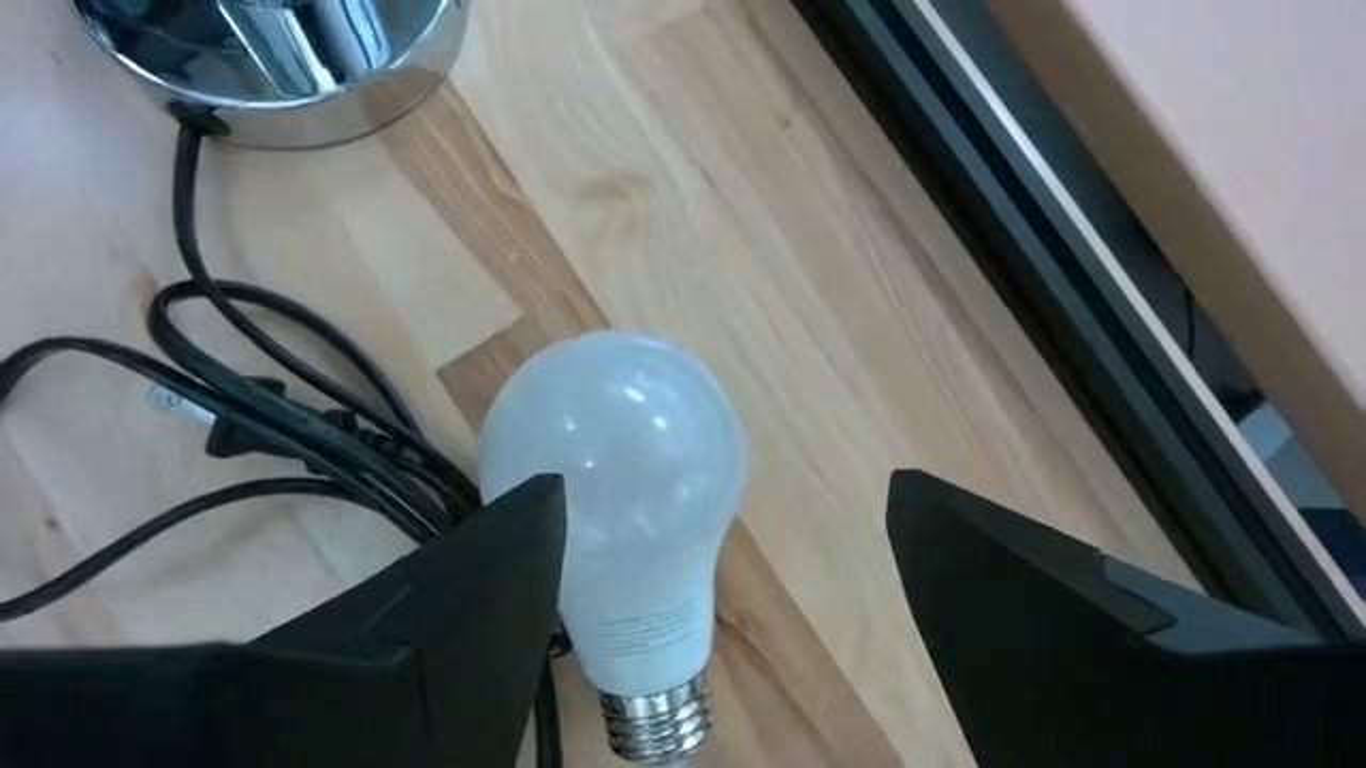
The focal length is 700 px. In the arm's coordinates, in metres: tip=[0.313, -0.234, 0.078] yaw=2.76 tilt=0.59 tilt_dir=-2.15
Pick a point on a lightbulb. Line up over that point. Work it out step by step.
Lightbulb: pixel (611, 534)
Where the gripper would land: (711, 504)
Error right in the picture ≈ -0.019 m
Error up in the picture ≈ -0.006 m
Picture right, in the arm's axes = (cos(yaw), sin(yaw)) = (cos(2.76), sin(2.76)) = (-0.928, 0.372)
Picture up, in the arm's axes = (-sin(yaw), cos(yaw)) = (-0.372, -0.928)
Move = error right × picture right + error up × picture up = -0.019 × (-0.928, 0.372) + (-0.006) × (-0.372, -0.928) = (0.020, -0.001) m
New position = tip + move = (0.313, -0.234) + (0.020, -0.001) = (0.333, -0.235) m
Length of the move = √(0.020² + (-0.001)²) = 0.02002 m
Lined up before moving (within 0.02 m)? 0.02002 ≥ 0.02, so no
